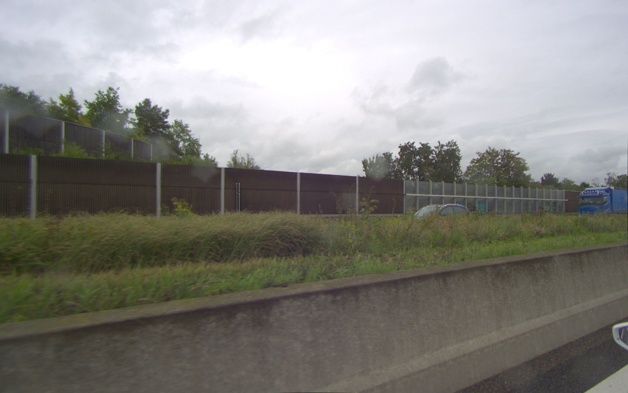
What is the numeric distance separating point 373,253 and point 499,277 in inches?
63.8

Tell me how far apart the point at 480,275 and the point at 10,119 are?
37.2m

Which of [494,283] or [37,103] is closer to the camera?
[494,283]

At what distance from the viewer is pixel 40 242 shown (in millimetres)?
2807

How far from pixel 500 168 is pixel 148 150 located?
5526cm

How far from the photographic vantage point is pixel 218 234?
11.5 feet

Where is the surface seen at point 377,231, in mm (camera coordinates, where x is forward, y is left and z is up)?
(5122, -973, -489)

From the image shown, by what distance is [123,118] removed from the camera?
36.9m

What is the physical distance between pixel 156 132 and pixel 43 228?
53.6m

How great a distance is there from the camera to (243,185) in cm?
2315

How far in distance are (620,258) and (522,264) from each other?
8.59 ft

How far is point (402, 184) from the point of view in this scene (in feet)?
105

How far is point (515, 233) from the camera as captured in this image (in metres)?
6.45

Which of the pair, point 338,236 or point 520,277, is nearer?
point 520,277

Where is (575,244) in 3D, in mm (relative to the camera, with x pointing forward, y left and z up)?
(4567, -3670, -617)

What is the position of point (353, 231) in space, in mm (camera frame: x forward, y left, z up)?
(4791, -554, -466)

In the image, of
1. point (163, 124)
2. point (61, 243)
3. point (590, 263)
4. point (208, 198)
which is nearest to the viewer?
point (61, 243)

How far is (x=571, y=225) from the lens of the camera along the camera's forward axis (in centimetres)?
787

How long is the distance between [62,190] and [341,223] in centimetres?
1912

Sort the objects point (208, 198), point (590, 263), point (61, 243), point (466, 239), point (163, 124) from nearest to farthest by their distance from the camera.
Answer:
1. point (61, 243)
2. point (590, 263)
3. point (466, 239)
4. point (208, 198)
5. point (163, 124)

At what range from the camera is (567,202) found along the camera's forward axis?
50368mm

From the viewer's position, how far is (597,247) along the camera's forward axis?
4.41m

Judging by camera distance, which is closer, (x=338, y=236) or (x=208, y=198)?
(x=338, y=236)
